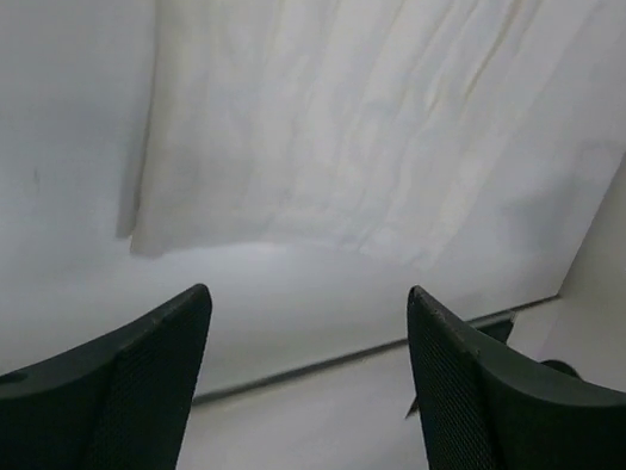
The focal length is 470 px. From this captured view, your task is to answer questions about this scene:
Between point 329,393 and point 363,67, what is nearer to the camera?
point 363,67

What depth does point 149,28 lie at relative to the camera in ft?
0.737

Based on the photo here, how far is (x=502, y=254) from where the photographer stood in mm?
584

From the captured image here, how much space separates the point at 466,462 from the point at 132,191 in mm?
222

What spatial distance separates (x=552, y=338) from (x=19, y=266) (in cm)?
85.6

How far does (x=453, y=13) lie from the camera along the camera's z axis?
1.125 ft

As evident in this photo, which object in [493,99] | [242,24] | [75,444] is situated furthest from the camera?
[493,99]

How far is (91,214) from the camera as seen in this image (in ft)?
0.809

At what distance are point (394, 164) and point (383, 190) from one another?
0.023m

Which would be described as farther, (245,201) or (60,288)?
(245,201)

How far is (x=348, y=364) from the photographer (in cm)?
45.9

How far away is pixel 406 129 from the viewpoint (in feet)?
1.207

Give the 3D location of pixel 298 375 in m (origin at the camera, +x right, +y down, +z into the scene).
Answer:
(-0.013, 0.126, 0.420)

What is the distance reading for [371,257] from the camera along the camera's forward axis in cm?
41.4

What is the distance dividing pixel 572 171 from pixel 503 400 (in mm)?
638

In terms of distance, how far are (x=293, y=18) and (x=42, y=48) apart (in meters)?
0.131

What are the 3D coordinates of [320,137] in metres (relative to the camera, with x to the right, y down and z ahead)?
(0.005, -0.066, 0.318)

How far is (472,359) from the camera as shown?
87 mm

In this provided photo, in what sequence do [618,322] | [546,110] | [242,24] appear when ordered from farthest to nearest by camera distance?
[618,322] > [546,110] > [242,24]

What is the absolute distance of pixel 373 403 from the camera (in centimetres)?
52.9

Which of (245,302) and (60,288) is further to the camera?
(245,302)

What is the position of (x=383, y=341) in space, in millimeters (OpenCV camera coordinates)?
(74, 113, 492)

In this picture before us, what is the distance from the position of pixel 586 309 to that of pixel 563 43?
51.2 cm
